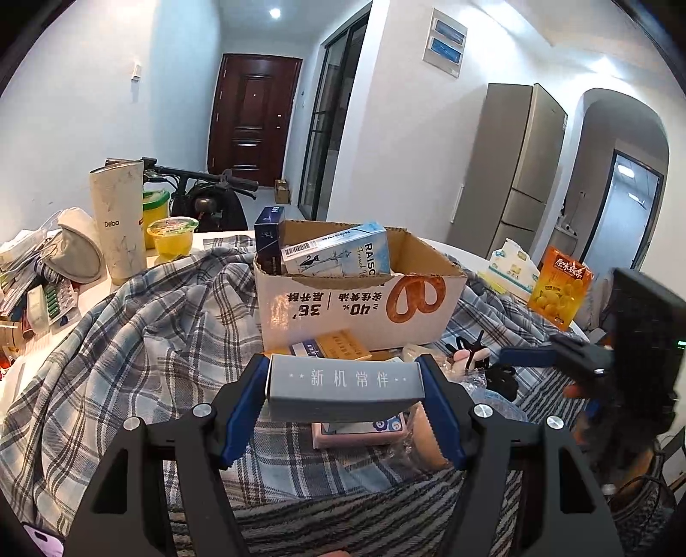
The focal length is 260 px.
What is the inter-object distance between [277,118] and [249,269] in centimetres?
397.7

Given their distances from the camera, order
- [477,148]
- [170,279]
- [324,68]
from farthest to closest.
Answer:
1. [324,68]
2. [477,148]
3. [170,279]

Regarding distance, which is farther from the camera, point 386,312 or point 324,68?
point 324,68

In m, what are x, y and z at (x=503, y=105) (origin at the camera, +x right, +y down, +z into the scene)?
(1.140, -1.303, 1.258)

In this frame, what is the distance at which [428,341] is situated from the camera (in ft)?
0.986

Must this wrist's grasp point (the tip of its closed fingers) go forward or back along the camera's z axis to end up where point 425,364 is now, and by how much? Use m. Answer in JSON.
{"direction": "back", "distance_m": 0.025}

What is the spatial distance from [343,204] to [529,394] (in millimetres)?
1599

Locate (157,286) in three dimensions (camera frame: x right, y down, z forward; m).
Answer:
(-0.242, -0.003, 0.282)

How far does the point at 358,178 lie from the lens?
1555 millimetres

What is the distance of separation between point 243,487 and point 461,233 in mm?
2101

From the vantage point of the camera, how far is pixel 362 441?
0.179 meters

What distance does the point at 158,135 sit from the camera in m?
1.143

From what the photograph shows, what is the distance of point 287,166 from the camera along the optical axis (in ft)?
11.790

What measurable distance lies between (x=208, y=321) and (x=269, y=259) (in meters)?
0.096

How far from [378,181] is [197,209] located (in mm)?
1129

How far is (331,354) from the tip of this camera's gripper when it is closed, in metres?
0.088

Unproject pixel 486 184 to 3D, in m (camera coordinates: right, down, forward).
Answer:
(1.035, -0.751, 1.579)

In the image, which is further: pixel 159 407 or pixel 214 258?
pixel 214 258

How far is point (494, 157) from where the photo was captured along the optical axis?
146.4 centimetres

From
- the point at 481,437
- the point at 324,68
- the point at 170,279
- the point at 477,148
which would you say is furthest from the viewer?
the point at 324,68

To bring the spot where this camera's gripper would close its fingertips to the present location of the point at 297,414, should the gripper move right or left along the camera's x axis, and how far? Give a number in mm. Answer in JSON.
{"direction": "left", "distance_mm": 20}

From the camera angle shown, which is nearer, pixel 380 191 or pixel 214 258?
pixel 214 258

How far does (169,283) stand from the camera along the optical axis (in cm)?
29.4

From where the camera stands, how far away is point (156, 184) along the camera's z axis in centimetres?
129.7

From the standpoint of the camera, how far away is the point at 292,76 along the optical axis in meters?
2.909

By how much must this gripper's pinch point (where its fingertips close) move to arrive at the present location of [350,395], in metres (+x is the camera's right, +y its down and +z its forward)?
(0.003, 0.008, -0.031)

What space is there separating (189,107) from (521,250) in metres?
2.686
